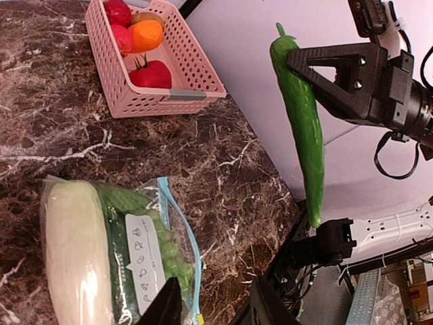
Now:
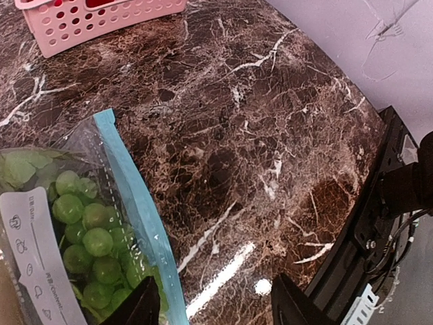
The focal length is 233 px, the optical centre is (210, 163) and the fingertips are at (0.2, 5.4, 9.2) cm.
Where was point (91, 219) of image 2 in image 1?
[168, 237]
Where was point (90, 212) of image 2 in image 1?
[167, 233]
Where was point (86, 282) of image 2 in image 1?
[165, 270]
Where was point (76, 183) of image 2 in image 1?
[159, 217]
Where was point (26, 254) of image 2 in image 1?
[141, 250]
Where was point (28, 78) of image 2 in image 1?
[98, 127]
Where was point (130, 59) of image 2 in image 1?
[165, 141]
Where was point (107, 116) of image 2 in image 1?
[164, 181]
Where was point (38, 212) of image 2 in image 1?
[150, 229]
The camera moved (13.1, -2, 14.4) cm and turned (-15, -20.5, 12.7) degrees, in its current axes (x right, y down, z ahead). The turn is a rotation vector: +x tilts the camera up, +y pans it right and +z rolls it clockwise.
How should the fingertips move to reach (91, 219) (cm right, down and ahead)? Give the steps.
Match in image 1: (168, 237)
Lens distortion: large, but it mostly cancels out here
Without the rotation = (168, 237) rotated by (15, 20.5, -12.7) degrees = (262, 172)
Disparity in x = 262 - 91 = 171 px
Pixels from centre = 262 - 210 = 52 px
Depth = (focal length * move right - pixels from centre * move ahead) / disparity = (233 * 13.1 - 52 * 14.4) / 171 = (3052.3 - 748.8) / 171 = 2303.5 / 171 = 13.5 cm
Right of the camera: about -7.8 cm
Down from the camera: about 3.7 cm
Offset = (right, down, depth) - fingertips = (-7.8, 3.7, 13.5) - (0.2, 5.4, 9.2) = (-8.0, -1.7, 4.3) cm
Would the fingertips close on that exact spot? no
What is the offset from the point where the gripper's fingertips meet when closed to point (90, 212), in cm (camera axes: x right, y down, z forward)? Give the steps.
Match in image 1: (167, 233)
Lens distortion: large, but it mostly cancels out here
Without the rotation = (167, 233) rotated by (15, 20.5, -12.7) degrees = (260, 168)
Disparity in x = 260 - 90 = 170 px
Pixels from centre = 260 - 210 = 50 px
Depth = (focal length * move right - pixels from centre * move ahead) / disparity = (233 * 13.1 - 50 * 14.4) / 170 = (3052.3 - 720) / 170 = 2332.3 / 170 = 13.7 cm
Right of the camera: about -7.9 cm
Down from the camera: about 3.2 cm
Offset = (right, down, depth) - fingertips = (-7.9, 3.2, 13.7) - (0.2, 5.4, 9.2) = (-8.1, -2.2, 4.5) cm
Would the fingertips close on that exact spot? no
